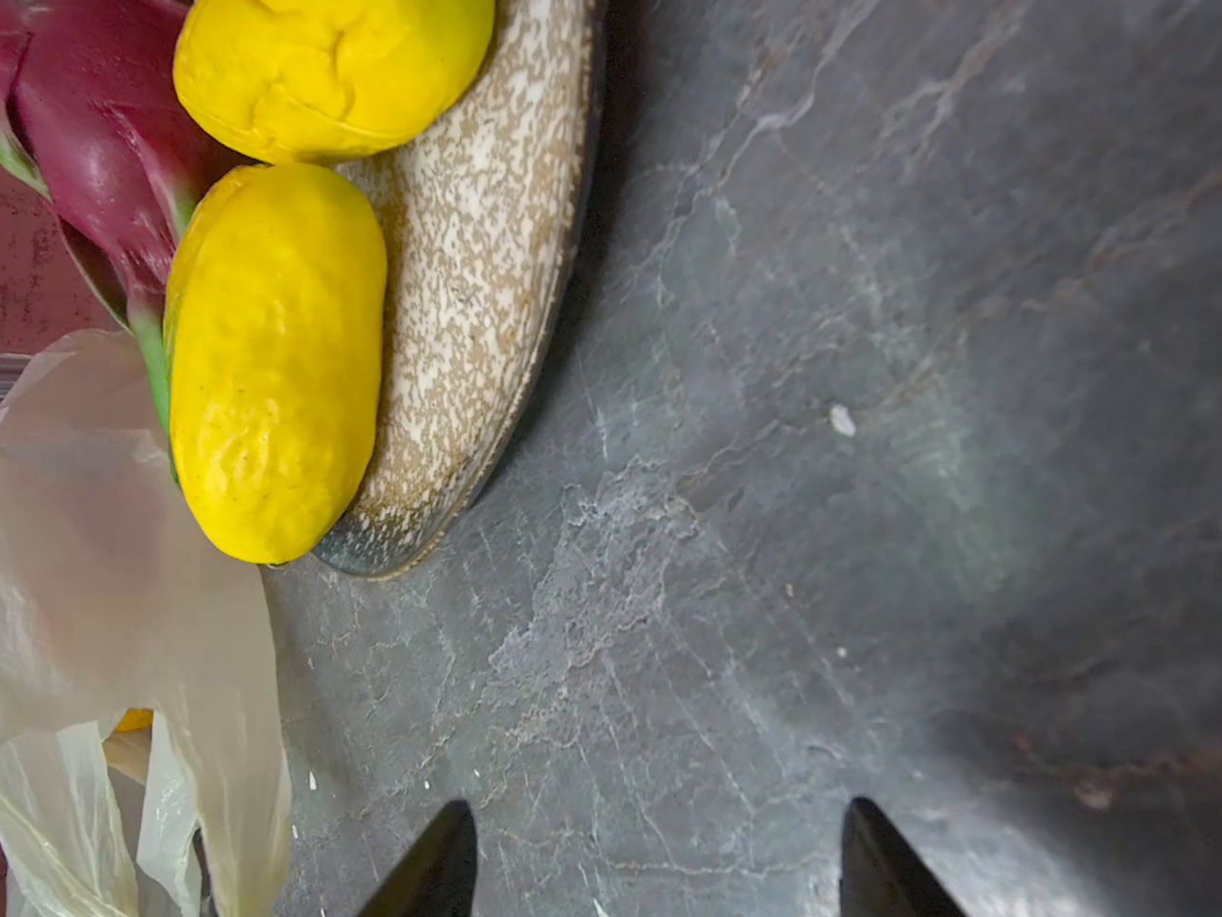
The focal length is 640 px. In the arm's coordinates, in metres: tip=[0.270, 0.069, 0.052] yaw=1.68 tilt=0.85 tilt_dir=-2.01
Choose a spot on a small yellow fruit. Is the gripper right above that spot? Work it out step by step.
Small yellow fruit: at (134, 718)
Going straight down, the gripper lands at: (799, 753)
Error right in the picture ~ -0.296 m
Error up in the picture ~ -0.060 m, ignoring height (the point only appears above the landing spot because of the viewpoint)
Picture right, in the arm's axes = (cos(yaw), sin(yaw)) = (cos(1.68), sin(1.68)) = (-0.109, 0.994)
Picture up, in the arm's axes = (-sin(yaw), cos(yaw)) = (-0.994, -0.109)
Move = error right * picture right + error up * picture up = -0.296 * (-0.109, 0.994) + (-0.060) * (-0.994, -0.109) = (0.092, -0.288) m
Target = tip + move = (0.270, 0.069) + (0.092, -0.288) = (0.362, -0.219) m
Distance to move = sqrt(0.092**2 + (-0.288)**2) = 0.302 m
Lined up (within 0.02 m)? 0.302 >= 0.02, so no
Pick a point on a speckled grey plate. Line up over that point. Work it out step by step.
Speckled grey plate: at (478, 224)
Going straight down, the gripper lands at: (799, 753)
Error right in the picture ~ -0.093 m
Error up in the picture ~ 0.112 m
Picture right, in the arm's axes = (cos(yaw), sin(yaw)) = (cos(1.68), sin(1.68)) = (-0.109, 0.994)
Picture up, in the arm's axes = (-sin(yaw), cos(yaw)) = (-0.994, -0.109)
Move = error right * picture right + error up * picture up = -0.093 * (-0.109, 0.994) + 0.112 * (-0.994, -0.109) = (-0.101, -0.105) m
Target = tip + move = (0.270, 0.069) + (-0.101, -0.105) = (0.169, -0.036) m
Distance to move = sqrt((-0.101)**2 + (-0.105)**2) = 0.146 m
Lined up before the move (within 0.02 m)? 0.146 >= 0.02, so no
